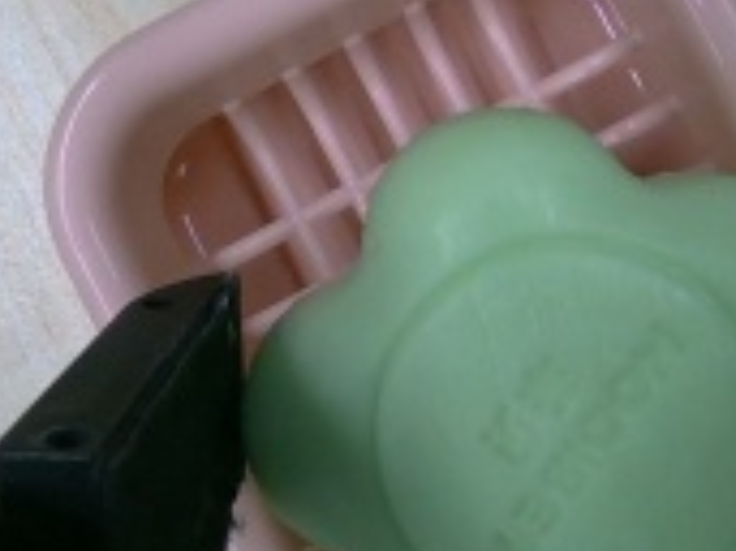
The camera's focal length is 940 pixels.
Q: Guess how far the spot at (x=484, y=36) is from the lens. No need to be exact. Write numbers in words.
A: twelve centimetres
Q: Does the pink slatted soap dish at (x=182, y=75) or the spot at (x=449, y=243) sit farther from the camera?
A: the pink slatted soap dish at (x=182, y=75)
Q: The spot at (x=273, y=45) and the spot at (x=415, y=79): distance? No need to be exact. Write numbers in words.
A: two centimetres
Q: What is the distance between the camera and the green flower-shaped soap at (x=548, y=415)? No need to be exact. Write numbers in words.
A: seven centimetres
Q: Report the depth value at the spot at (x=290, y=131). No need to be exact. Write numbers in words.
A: thirteen centimetres
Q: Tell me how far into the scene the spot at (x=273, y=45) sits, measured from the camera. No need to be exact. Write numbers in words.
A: eleven centimetres
